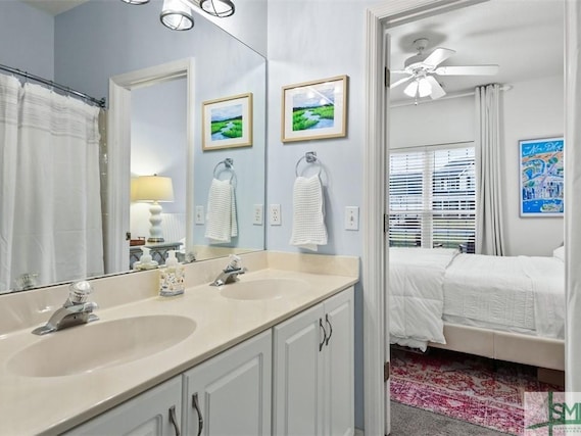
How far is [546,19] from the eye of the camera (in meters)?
2.77

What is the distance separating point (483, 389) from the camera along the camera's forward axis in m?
2.20

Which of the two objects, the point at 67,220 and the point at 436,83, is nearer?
the point at 67,220

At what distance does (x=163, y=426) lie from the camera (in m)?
0.73

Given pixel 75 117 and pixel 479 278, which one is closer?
pixel 75 117

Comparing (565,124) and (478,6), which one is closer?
(565,124)

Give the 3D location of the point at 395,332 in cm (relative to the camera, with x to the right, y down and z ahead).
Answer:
(77, 84, 252)

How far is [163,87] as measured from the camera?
1.52 m

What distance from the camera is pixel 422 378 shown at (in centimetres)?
237

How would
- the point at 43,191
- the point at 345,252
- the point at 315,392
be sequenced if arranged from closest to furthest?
1. the point at 43,191
2. the point at 315,392
3. the point at 345,252

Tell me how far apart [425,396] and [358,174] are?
1.48 m

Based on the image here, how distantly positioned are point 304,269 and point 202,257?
1.75ft

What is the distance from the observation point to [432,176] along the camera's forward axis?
479 cm

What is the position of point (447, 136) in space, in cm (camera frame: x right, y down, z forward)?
(214, -111, 464)

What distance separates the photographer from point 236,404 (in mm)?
919

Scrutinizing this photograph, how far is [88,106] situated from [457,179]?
177 inches

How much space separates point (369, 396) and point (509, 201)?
3.61 m

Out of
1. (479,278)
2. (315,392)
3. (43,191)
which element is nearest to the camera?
(43,191)

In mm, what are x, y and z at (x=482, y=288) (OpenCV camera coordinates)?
(1331, 488, 2362)

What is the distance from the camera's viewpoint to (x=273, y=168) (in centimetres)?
199

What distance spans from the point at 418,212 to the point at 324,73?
3566mm

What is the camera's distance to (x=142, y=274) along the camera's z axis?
1330mm

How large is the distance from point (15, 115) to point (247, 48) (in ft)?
4.09
